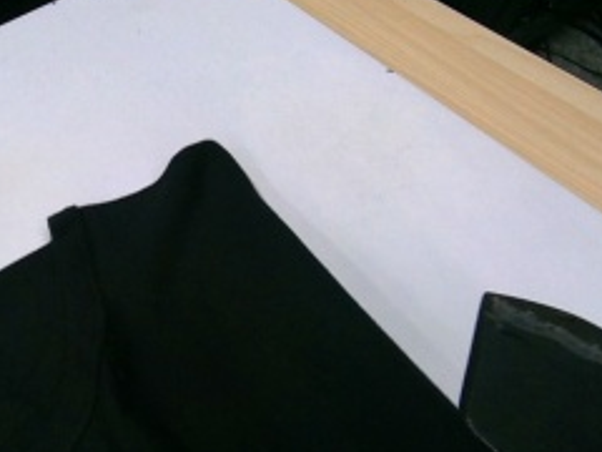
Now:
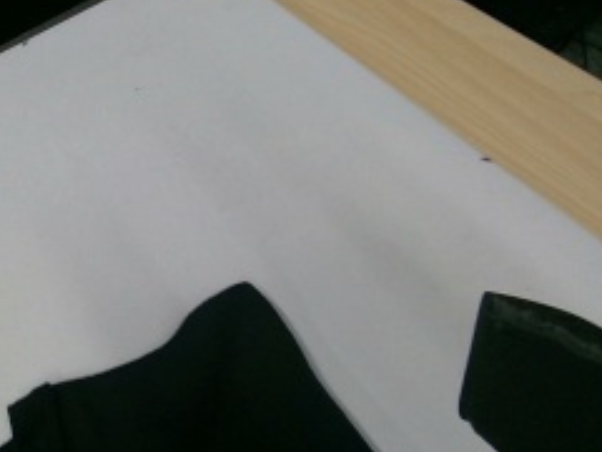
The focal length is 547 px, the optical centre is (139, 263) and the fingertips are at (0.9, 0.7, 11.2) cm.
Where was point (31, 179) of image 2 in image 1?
[60, 90]
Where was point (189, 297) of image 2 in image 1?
[167, 150]
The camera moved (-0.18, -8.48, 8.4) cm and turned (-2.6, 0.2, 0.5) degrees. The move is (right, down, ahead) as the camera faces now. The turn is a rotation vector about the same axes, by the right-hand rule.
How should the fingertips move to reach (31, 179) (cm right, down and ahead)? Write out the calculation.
In image 1: (60, 90)
Lens distortion: small
With the camera's turn undone = (60, 90) rotated by (2.6, -0.2, -0.5) degrees = (55, 63)
Disparity in y = 63 - 179 = -116 px
Pixels from centre = 63 - 263 = -200 px
Depth = (focal length * move down - pixels from centre * move ahead) / disparity = (547 * (-8.48) - (-200) * 8.4) / (-116) = (-4638.56 - (-1680)) / (-116) = -2958.56 / (-116) = 25.5 cm
Right of the camera = (x - centre x) * depth / focal length = (31 - 139) * 25.5 / 547 = -5.0 cm
Down from the camera = (y - centre y) * depth / focal length = (179 - 263) * 25.5 / 547 = -3.9 cm
Offset = (right, down, depth) - fingertips = (-5.0, -3.9, 25.5) - (0.9, 0.7, 11.2) = (-5.9, -4.6, 14.3) cm
Between the fingers? no
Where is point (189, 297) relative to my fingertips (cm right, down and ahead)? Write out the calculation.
In image 1: (167, 150)
Lens distortion: small
With the camera's turn undone = (167, 150) rotated by (2.6, -0.2, -0.5) degrees = (164, 124)
Disparity in y = 124 - 297 = -173 px
Pixels from centre = 124 - 263 = -139 px
Depth = (focal length * move down - pixels from centre * move ahead) / disparity = (547 * (-8.48) - (-139) * 8.4) / (-173) = (-4638.56 - (-1167.6)) / (-173) = -3470.96 / (-173) = 20.1 cm
Right of the camera = (x - centre x) * depth / focal length = (189 - 139) * 20.1 / 547 = 1.8 cm
Down from the camera = (y - centre y) * depth / focal length = (297 - 263) * 20.1 / 547 = 1.2 cm
Offset = (right, down, depth) - fingertips = (1.8, 1.2, 20.1) - (0.9, 0.7, 11.2) = (0.9, 0.5, 8.9) cm
Between the fingers? no
